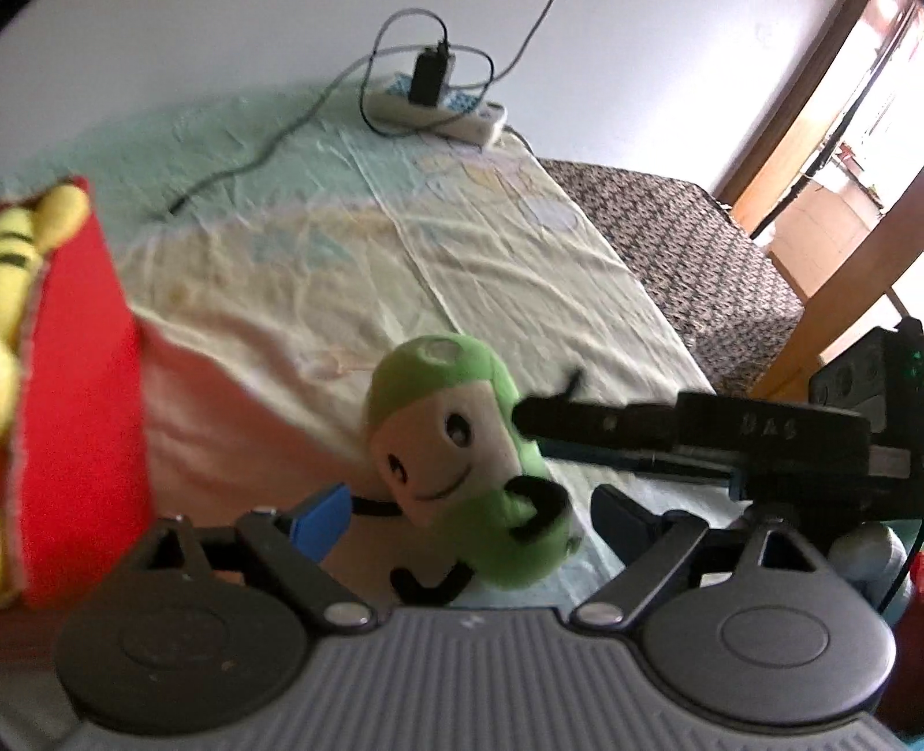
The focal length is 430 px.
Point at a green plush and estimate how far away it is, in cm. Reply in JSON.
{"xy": [450, 454], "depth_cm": 16.2}
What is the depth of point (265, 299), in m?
0.261
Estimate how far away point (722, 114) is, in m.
0.778
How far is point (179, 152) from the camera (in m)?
0.327
